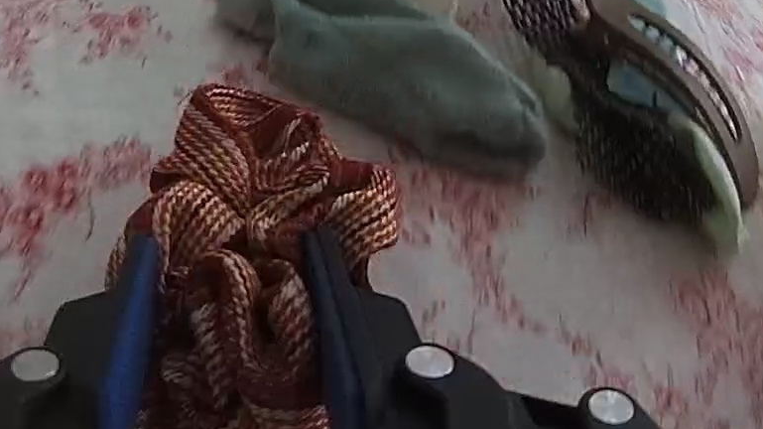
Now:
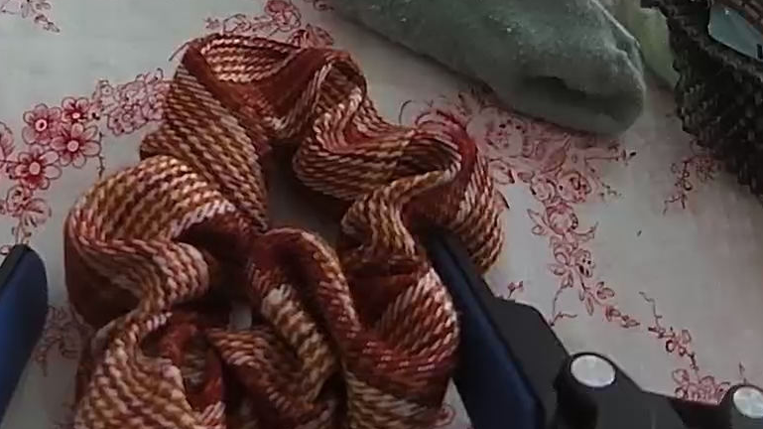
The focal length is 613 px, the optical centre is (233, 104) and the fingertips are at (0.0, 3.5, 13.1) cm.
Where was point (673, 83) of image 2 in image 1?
[573, 131]
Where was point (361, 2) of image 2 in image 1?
[304, 75]
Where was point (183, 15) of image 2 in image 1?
[152, 84]
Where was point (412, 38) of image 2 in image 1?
[347, 104]
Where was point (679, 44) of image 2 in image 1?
[580, 97]
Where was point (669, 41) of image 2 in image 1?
[571, 94]
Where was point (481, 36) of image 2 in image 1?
[405, 101]
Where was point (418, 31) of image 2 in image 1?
[352, 98]
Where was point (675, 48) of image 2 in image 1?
[576, 100]
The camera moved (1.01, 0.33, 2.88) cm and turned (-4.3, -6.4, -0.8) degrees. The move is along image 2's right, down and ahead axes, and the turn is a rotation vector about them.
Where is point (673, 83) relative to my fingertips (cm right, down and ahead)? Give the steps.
In image 1: (573, 131)
Lens distortion: too large to triangulate
Estimated depth ≈ 14.1 cm
Right of the camera ≈ 12.5 cm
Down from the camera ≈ -0.6 cm
From the fingertips = (right, down, depth) - fingertips = (12.5, -0.6, 14.1) - (0.0, 3.5, 13.1) = (12.5, -4.1, 1.0) cm
Would the fingertips close on that exact spot? no
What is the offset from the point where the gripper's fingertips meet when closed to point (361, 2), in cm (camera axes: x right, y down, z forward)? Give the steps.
In image 1: (304, 75)
Lens distortion: too large to triangulate
Estimated depth ≈ 15.3 cm
Right of the camera = (x - centre x) × depth / focal length = (361 - 233) × 15.3 / 613 = 3.2 cm
Down from the camera = (y - centre y) × depth / focal length = (2 - 104) × 15.3 / 613 = -2.5 cm
From the fingertips = (right, down, depth) - fingertips = (3.2, -2.5, 15.3) - (0.0, 3.5, 13.1) = (3.2, -6.0, 2.2) cm
Would the fingertips close on that exact spot? no
